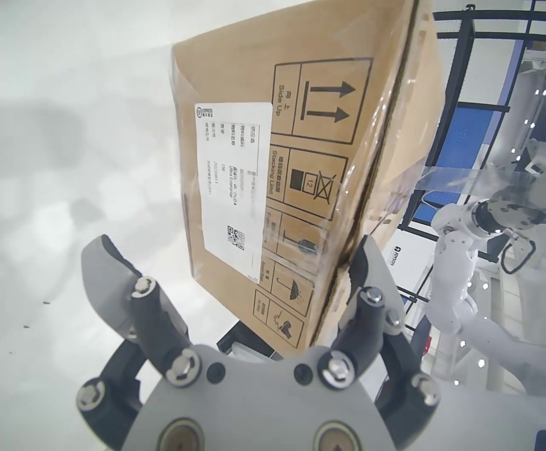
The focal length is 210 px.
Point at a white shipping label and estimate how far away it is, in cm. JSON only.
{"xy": [233, 133], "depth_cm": 12.7}
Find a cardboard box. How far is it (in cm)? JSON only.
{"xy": [349, 75], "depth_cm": 7.8}
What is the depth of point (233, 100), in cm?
11.8
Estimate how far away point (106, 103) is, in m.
0.128
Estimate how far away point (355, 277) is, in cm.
10.4
